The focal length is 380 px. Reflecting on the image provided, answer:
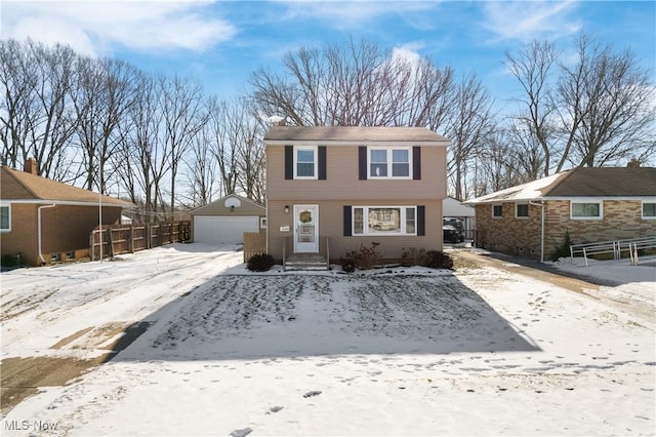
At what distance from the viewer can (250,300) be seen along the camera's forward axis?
10156 millimetres

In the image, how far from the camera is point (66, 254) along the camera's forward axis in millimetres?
17766

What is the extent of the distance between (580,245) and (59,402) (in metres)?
18.9

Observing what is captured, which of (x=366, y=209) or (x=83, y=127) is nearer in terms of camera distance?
(x=366, y=209)

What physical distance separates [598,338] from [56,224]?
20.4m

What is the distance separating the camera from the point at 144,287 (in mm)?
11703

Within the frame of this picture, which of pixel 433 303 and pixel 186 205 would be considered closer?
pixel 433 303

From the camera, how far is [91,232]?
18.3 metres

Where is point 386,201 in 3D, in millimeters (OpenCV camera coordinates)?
(2403, -689, 15445)

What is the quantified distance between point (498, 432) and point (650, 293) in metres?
9.79

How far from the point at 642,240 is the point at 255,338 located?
18.1 meters

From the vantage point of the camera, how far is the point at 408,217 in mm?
15648

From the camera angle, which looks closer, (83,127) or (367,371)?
(367,371)

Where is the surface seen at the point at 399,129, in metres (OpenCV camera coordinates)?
(3.27, -4.07, 17.41)

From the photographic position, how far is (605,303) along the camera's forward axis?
9.52 m

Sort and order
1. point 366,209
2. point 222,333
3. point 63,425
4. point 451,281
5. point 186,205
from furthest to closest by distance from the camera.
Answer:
point 186,205
point 366,209
point 451,281
point 222,333
point 63,425

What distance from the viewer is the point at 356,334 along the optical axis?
7.48 meters

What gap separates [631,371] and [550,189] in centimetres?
1389

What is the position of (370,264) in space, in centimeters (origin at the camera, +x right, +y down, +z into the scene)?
(165, 177, 1470)

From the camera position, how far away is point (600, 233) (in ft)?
56.1

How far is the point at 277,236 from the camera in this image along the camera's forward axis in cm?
1552

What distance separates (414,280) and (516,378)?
744 cm

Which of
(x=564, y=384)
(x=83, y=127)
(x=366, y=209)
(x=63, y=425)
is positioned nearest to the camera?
(x=63, y=425)
